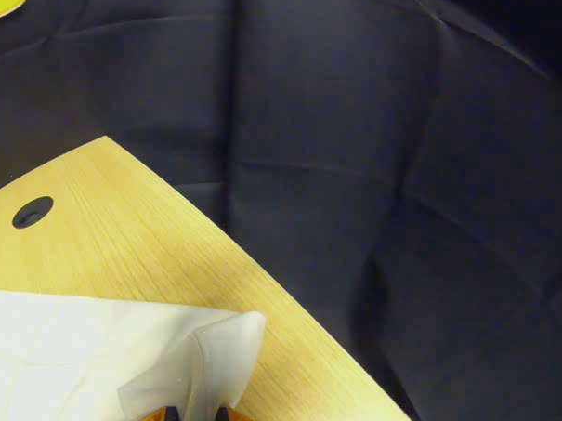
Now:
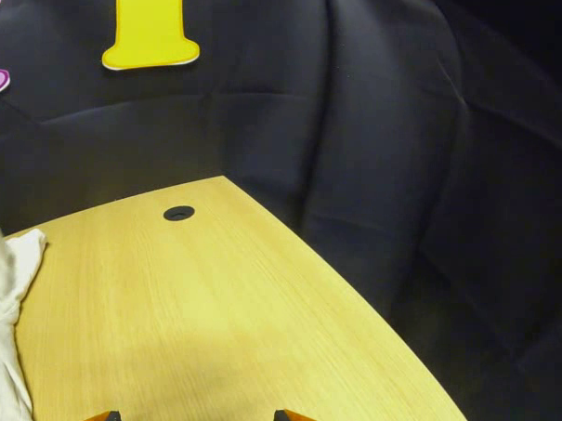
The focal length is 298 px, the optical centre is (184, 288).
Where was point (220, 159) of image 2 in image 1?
[94, 114]
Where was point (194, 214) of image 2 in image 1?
[52, 208]
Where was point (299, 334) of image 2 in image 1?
out of view
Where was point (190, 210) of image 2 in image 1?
[48, 203]
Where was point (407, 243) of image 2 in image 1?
[383, 190]
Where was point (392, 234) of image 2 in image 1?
[361, 180]
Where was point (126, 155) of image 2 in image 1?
out of view
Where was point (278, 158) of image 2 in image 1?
[174, 96]
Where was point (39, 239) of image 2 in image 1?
out of view
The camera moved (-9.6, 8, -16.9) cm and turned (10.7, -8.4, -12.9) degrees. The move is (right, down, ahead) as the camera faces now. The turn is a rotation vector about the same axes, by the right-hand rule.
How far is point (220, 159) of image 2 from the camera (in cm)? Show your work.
Same point in image 1: (94, 114)
Lens distortion: too large to triangulate
Depth by eye ≈ 58.2 cm
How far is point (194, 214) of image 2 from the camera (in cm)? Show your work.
Same point in image 1: (52, 208)
Lens distortion: too large to triangulate
Depth by eye ≈ 49.9 cm
